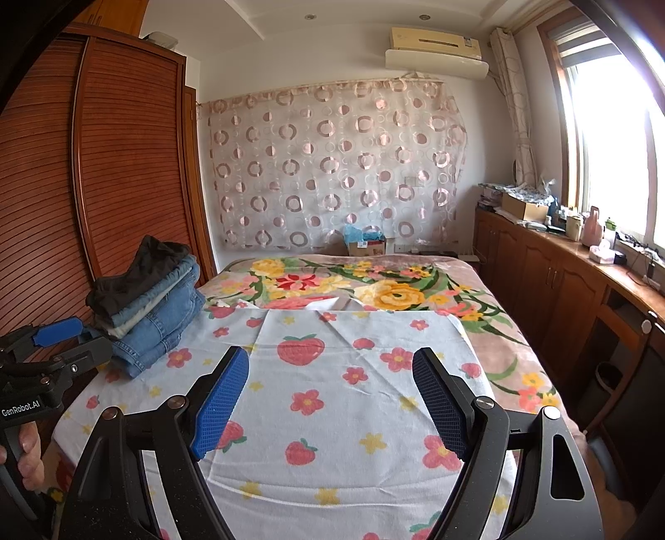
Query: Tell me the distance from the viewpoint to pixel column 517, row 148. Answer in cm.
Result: That's 158 cm.
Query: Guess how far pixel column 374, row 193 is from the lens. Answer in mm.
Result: I'd say 2085 mm.
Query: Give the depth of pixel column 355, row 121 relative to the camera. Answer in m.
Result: Roughly 1.84 m.
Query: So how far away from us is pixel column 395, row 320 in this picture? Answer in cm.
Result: That's 55 cm.
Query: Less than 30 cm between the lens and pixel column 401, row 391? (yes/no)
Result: no
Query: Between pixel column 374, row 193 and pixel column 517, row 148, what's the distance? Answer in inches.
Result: Roughly 52 in.
